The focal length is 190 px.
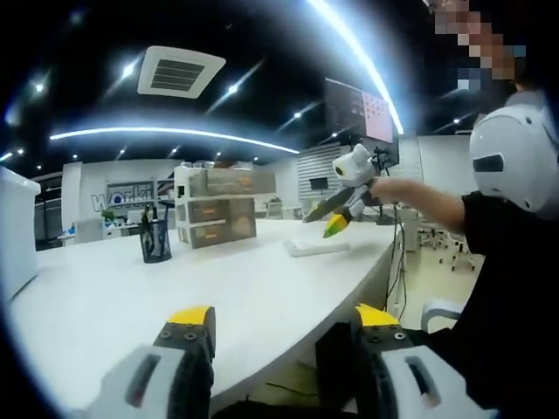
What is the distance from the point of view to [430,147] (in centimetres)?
326.2

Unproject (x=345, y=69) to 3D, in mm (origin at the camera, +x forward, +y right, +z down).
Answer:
(1956, 940, -2302)

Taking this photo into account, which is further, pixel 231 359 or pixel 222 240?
pixel 222 240

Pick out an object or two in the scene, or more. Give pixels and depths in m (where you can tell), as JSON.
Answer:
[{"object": "person", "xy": [515, 262]}, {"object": "pen cup", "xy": [155, 242], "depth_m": 0.354}]

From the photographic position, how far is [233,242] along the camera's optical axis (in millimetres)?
542

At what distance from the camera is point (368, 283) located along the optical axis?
0.264 m

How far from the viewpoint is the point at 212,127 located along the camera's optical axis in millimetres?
3519

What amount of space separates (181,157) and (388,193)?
19.400 ft

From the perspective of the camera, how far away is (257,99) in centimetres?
279.9

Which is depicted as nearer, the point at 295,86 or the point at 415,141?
the point at 295,86

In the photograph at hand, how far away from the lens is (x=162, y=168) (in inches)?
171.95

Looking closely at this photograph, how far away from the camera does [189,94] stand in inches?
71.93

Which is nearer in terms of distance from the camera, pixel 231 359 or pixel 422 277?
pixel 231 359

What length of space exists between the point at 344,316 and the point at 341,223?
17.4 cm

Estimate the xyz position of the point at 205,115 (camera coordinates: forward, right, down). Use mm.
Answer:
(3010, -1552, -2118)

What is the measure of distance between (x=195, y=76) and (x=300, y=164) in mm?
4545

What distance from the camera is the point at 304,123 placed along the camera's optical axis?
3944 millimetres

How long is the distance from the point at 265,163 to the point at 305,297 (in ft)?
20.861
